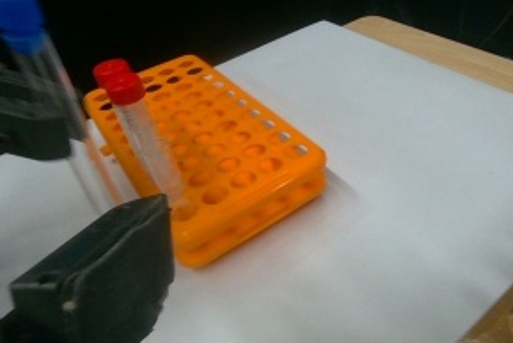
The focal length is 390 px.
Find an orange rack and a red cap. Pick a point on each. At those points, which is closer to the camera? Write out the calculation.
Orange rack: pixel (251, 162), depth ≈ 28.0 cm
Red cap: pixel (125, 87), depth ≈ 22.0 cm
Comparison: 22.0 < 28.0
Closer to the camera: red cap
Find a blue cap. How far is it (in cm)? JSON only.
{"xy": [9, 4], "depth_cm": 13.6}
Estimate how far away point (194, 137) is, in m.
0.312
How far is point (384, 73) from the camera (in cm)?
44.4
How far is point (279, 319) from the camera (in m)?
0.243
